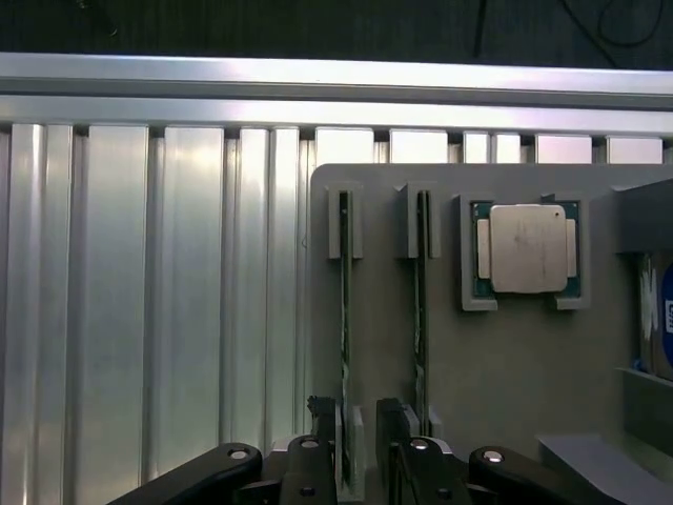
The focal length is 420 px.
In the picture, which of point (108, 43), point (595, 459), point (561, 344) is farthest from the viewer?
point (108, 43)

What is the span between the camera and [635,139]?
226 mm

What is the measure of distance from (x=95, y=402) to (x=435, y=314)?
0.600 ft

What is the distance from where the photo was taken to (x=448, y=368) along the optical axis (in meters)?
0.211

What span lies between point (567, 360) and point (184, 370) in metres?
0.200

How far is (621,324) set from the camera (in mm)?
214

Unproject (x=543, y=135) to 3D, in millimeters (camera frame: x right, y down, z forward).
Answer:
(113, -67, 225)

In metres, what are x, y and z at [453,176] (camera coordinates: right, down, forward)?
(0.061, -0.042, 0.215)

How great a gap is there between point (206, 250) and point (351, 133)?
10.0 centimetres

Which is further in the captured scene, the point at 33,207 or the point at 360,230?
the point at 33,207

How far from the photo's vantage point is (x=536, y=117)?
22.5 cm

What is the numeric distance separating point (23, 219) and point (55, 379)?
0.086 meters

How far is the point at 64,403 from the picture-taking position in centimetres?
21.4

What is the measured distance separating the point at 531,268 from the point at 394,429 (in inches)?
4.64

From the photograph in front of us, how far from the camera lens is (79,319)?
0.706ft

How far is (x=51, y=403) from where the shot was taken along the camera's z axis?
214 millimetres

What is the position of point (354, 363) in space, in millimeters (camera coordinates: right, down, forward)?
(10, 53, 208)

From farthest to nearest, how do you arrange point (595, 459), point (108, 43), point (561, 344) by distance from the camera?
point (108, 43)
point (561, 344)
point (595, 459)

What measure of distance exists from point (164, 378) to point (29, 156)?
137mm

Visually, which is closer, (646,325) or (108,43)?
(646,325)

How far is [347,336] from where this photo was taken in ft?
0.659

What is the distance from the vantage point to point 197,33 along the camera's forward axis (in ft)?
3.479

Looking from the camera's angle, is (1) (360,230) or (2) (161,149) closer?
(1) (360,230)
